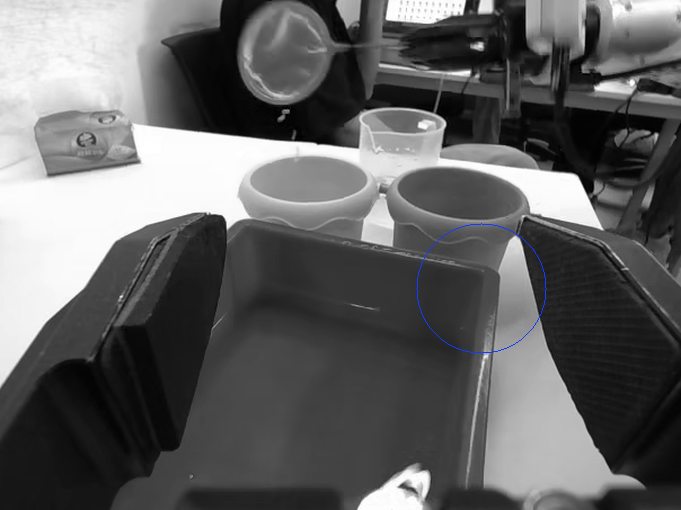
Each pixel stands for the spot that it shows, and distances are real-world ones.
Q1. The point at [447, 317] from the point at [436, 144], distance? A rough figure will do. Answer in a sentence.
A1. That's roughly 26 cm.

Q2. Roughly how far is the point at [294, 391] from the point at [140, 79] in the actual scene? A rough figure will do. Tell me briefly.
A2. Approximately 80 cm.

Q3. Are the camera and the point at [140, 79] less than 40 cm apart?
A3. no

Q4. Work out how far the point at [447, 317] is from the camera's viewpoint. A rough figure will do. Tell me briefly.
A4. About 31 cm from the camera.

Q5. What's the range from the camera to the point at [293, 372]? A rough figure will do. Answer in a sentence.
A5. The point at [293, 372] sits about 29 cm away.

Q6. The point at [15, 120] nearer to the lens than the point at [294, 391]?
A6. no

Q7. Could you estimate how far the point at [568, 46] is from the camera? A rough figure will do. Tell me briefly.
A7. Looks like 29 cm.

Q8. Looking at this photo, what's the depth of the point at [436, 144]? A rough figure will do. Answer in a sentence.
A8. It's roughly 51 cm from the lens.

